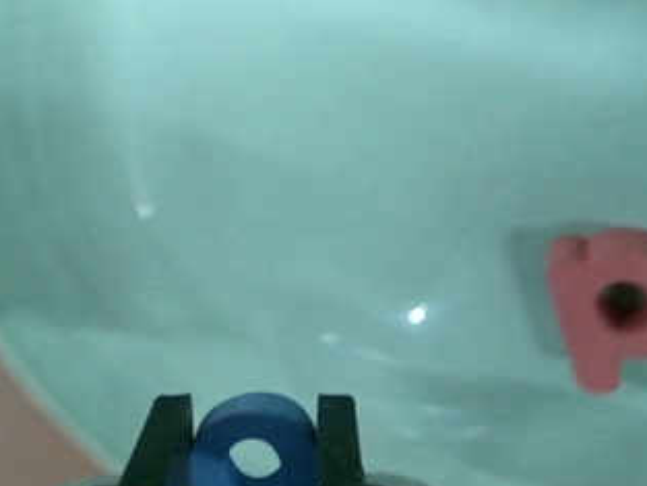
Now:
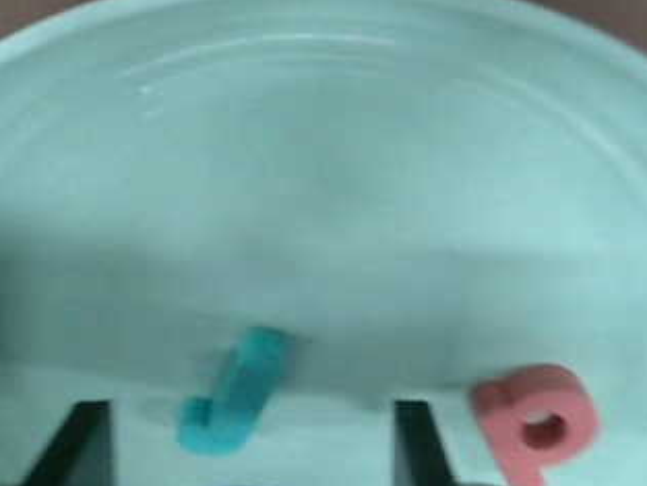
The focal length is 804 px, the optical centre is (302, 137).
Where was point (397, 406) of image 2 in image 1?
on the gripper
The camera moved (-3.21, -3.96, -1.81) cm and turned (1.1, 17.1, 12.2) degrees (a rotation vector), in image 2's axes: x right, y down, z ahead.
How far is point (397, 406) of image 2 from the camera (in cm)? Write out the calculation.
Match in image 1: it moves with the camera, so can't triangulate
Depth by eye ≈ 15.2 cm
